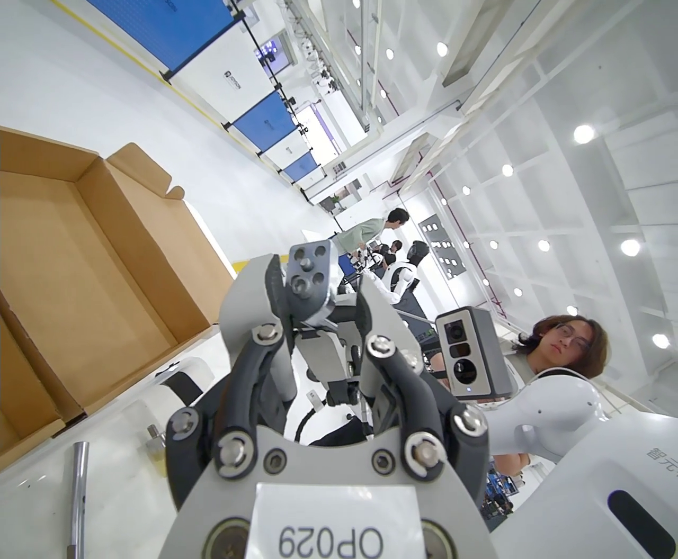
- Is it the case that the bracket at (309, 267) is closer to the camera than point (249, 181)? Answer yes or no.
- yes
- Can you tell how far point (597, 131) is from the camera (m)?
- approx. 2.884 meters
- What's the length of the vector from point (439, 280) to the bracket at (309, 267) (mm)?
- approx. 7275 millimeters
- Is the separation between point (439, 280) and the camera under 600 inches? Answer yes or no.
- yes
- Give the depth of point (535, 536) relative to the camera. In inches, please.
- approx. 9.3 inches
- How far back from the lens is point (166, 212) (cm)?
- approx. 51.4 centimeters
